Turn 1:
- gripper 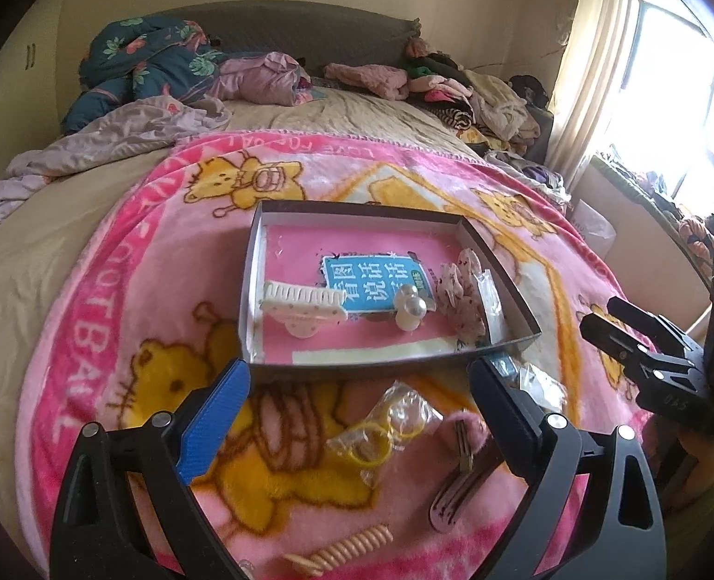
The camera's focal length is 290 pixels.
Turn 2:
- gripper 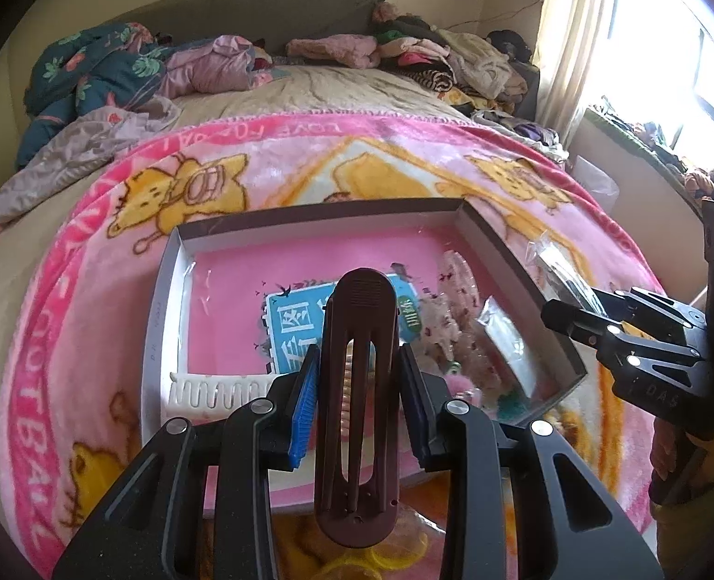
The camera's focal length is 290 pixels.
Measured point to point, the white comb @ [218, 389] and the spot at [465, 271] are 0.190 m apart.
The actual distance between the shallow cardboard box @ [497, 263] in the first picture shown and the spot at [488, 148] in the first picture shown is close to 1.507 m.
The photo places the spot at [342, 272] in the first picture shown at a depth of 0.319 m.
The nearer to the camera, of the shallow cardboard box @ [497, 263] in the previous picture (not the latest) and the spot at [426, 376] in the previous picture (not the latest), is the spot at [426, 376] in the previous picture (not the latest).
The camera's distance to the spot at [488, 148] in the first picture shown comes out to 1.449 m.
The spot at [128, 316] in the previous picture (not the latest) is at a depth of 0.219 m.
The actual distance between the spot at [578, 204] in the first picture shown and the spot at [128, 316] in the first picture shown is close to 2.069 m.
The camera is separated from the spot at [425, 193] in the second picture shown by 0.356 m.
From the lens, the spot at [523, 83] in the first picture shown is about 1.417 m away.
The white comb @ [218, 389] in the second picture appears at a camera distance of 0.134 m.
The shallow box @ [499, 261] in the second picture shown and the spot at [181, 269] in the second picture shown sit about 0.298 m from each other.
